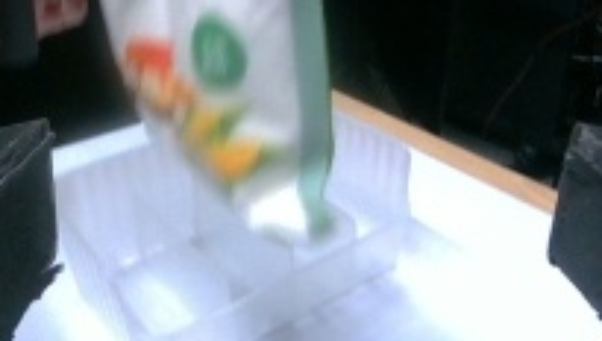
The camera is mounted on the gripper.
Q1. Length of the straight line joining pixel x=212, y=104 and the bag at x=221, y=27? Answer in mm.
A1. 28 mm

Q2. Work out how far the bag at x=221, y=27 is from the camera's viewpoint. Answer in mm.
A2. 203 mm

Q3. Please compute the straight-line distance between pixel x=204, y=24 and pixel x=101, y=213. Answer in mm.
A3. 293 mm

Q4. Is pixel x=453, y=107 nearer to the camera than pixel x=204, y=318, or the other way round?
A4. pixel x=204, y=318

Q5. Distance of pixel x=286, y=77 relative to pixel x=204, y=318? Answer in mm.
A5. 209 mm

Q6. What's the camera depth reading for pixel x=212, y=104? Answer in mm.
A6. 218 mm

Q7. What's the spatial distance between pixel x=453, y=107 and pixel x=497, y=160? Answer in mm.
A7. 226 mm

